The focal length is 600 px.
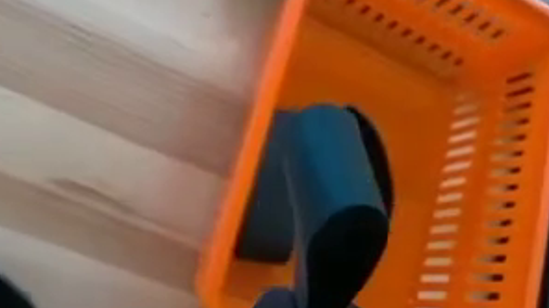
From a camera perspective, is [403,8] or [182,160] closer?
[182,160]

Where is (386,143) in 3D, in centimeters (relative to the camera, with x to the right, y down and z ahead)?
(4.7, -0.4, 25.9)

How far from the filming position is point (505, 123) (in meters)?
0.25

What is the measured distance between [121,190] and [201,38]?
0.07 metres

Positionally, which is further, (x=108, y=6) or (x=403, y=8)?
(x=403, y=8)

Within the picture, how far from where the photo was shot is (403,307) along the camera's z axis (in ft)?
0.80

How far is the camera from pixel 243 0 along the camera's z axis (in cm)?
25.1

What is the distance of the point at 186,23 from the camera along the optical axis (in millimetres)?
237

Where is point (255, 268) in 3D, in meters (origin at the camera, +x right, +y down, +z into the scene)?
(-0.007, 0.042, 0.219)

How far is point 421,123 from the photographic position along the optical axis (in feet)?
0.88

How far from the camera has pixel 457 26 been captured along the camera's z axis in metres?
0.25

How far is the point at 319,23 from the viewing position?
0.26 m

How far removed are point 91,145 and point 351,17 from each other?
11.8 cm

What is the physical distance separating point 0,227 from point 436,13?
18.1cm

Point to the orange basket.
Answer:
[444, 154]

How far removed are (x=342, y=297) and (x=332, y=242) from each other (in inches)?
0.42

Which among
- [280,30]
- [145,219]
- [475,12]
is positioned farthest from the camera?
[475,12]

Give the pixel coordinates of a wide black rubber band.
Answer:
[331, 182]

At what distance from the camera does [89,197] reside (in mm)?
206
